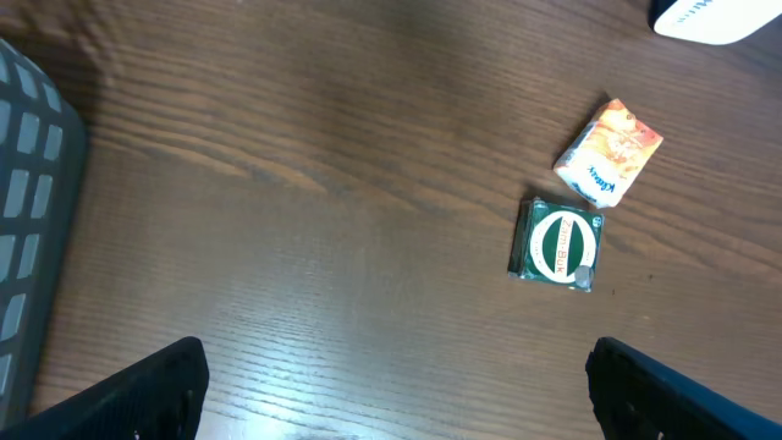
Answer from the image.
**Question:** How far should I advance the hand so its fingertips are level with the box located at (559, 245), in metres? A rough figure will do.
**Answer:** 0.20 metres.

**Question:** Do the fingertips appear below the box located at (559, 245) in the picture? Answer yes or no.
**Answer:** Yes.

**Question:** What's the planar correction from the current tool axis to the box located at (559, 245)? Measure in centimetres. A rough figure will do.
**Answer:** 13 centimetres to the right, 8 centimetres down.

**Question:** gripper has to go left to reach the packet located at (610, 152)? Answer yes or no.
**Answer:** No.

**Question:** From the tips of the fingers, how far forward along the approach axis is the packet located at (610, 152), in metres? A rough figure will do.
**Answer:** 0.24 metres.

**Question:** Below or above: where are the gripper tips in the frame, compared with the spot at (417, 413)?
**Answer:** Above.

